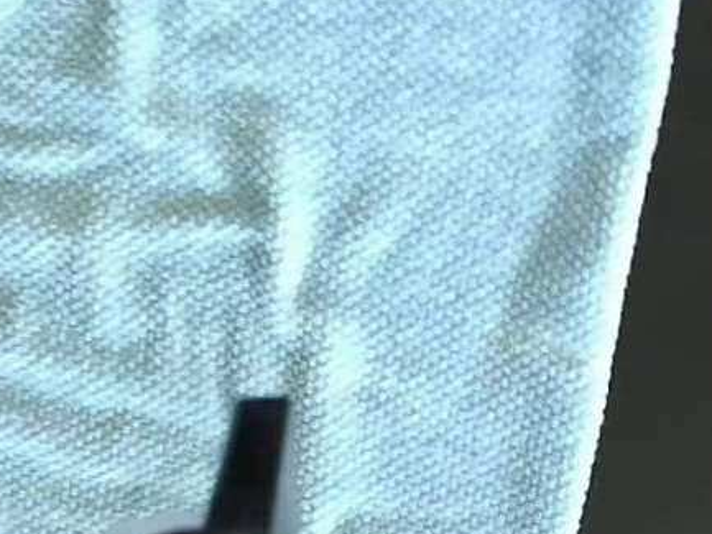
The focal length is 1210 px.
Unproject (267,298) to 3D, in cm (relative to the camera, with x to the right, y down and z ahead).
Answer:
(-3.5, 1.3, 48.3)

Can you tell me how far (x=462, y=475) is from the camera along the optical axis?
19.25 inches

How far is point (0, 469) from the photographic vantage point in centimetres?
50.6

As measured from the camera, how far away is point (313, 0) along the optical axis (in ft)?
1.538

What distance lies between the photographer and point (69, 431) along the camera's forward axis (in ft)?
1.639

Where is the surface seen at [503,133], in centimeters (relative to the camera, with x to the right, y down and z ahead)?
(5.8, -5.1, 46.9)

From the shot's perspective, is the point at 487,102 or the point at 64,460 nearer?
the point at 487,102

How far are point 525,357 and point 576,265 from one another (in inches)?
1.66

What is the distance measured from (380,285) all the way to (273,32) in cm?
10.6

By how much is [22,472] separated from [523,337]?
0.216 metres

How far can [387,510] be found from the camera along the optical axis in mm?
494

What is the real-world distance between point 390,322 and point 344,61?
0.104 metres

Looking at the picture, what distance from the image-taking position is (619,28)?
0.454 metres

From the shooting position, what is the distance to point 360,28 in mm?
468

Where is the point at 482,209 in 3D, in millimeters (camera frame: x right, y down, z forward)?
(50, -22, 473)

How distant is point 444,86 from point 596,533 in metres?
0.193

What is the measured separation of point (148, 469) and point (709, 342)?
0.235m

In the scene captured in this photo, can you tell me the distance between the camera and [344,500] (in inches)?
19.43

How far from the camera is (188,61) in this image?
0.476 meters
